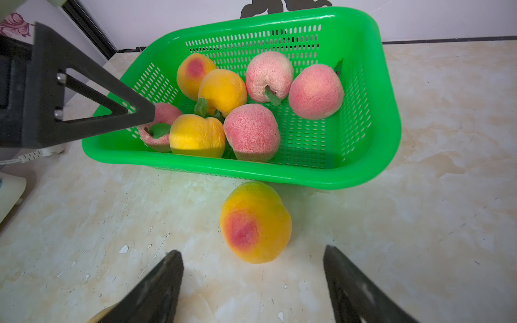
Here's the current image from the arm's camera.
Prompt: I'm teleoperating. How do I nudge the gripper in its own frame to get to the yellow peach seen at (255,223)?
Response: 0.1 in right, 1.6 in down and 2.5 in forward.

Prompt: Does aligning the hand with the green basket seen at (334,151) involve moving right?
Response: Yes.

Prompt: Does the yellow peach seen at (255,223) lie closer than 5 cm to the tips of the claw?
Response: No.

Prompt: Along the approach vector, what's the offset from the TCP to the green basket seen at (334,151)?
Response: 6.8 in.

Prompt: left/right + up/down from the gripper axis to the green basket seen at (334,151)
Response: 4.5 in right and 0.8 in down.

